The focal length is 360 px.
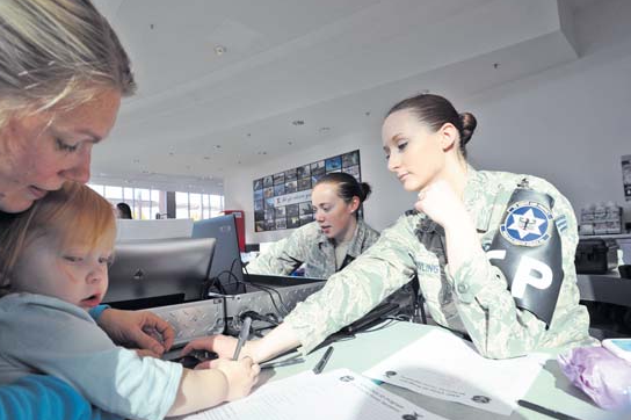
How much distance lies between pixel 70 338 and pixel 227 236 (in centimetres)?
84

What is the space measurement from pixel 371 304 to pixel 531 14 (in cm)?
382

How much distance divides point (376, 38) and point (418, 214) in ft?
11.7

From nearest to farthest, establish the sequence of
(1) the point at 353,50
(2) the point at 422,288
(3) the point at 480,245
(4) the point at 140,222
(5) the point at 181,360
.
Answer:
(5) the point at 181,360, (3) the point at 480,245, (2) the point at 422,288, (4) the point at 140,222, (1) the point at 353,50

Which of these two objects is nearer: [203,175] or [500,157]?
[500,157]

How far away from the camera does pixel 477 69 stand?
4106 mm

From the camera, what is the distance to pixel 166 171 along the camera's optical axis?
336 inches

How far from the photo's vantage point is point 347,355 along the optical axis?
797 mm

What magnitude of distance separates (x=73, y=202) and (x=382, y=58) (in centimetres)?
432

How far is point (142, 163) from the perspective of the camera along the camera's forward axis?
754 cm

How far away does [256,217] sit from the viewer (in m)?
8.78

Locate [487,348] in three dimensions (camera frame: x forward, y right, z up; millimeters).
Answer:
(757, 358, -289)

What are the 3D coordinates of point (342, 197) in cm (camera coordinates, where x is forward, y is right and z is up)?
(232, 17, 8)

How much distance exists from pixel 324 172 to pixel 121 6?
14.3 feet

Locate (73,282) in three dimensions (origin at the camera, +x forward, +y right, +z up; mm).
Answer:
(566, -401, -120)

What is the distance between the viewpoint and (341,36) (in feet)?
13.9

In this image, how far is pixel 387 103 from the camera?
16.3ft

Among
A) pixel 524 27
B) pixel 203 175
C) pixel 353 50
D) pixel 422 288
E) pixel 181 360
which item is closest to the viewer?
pixel 181 360

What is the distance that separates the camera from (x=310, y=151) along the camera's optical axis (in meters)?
7.35

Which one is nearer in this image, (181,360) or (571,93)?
(181,360)

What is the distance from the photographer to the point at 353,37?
166 inches

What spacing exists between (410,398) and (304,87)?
484 cm

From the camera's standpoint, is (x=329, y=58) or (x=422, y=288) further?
(x=329, y=58)
